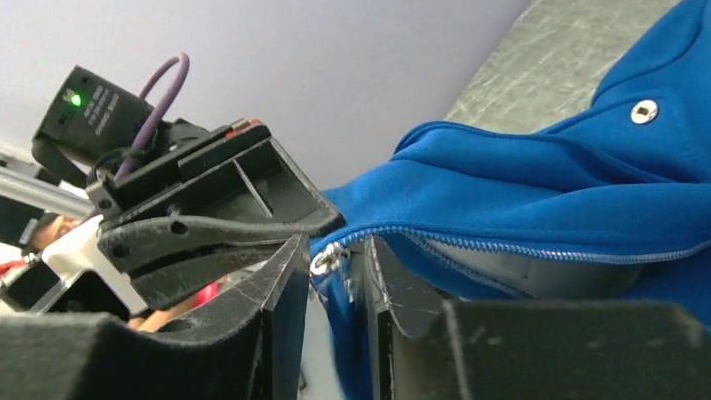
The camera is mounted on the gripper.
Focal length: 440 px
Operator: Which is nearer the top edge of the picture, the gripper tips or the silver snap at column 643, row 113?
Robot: the silver snap at column 643, row 113
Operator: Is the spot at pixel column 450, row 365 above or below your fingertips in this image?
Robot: below
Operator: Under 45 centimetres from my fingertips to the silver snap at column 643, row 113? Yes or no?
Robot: yes
